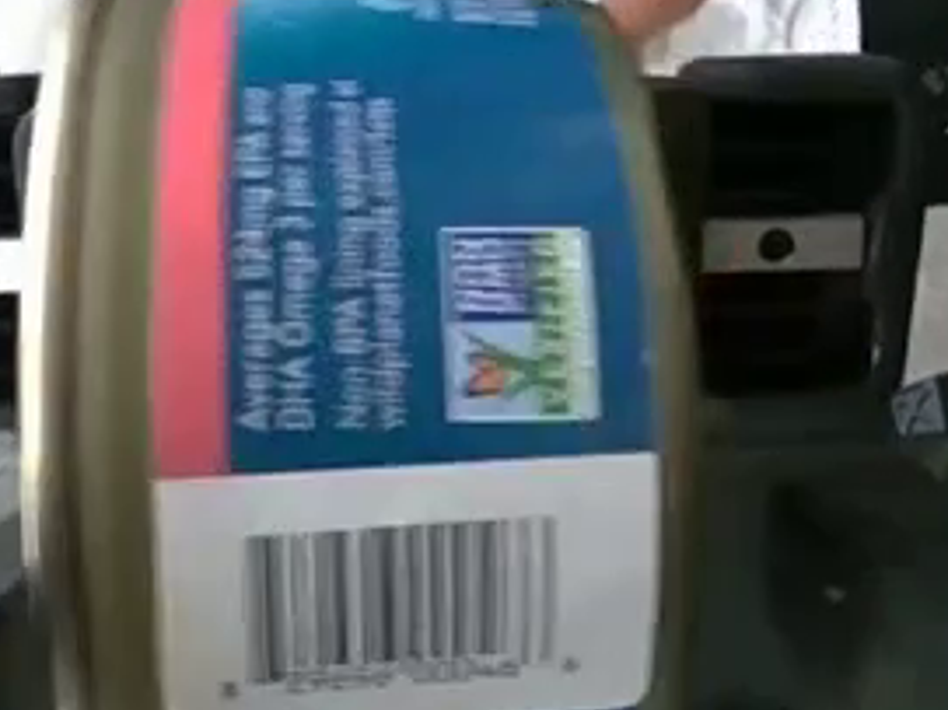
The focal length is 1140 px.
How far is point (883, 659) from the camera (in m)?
0.086
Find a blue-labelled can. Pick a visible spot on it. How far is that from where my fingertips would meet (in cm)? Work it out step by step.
Where the fingertips would meet: pixel (462, 542), depth ≈ 10.9 cm
Blue-labelled can: pixel (358, 393), depth ≈ 9.2 cm
Forward = object depth − fingertip depth = 9.2 − 10.9 = -1.7 cm
Right of the fingertips ≈ -1.0 cm
Down from the fingertips ≈ -1.5 cm
Distance = √(forward² + right² + down²) = √((-1.7)² + (-1.0)² + (-1.5)²) = 2.5 cm
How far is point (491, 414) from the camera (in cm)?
9.4
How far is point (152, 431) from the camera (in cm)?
9.1
